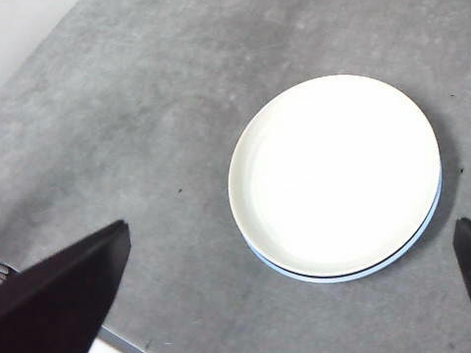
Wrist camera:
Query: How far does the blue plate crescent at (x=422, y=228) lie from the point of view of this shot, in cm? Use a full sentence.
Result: In camera coordinates, the blue plate crescent at (x=422, y=228) has a depth of 36.5cm.
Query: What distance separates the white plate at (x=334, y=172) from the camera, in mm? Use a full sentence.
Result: The white plate at (x=334, y=172) appears at a camera distance of 438mm.
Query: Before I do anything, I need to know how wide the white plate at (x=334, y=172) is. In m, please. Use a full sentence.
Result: The white plate at (x=334, y=172) is approximately 0.202m in width.
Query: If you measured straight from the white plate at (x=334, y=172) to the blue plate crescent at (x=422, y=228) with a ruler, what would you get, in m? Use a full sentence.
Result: The segment joining the white plate at (x=334, y=172) and the blue plate crescent at (x=422, y=228) has a length of 0.106m.
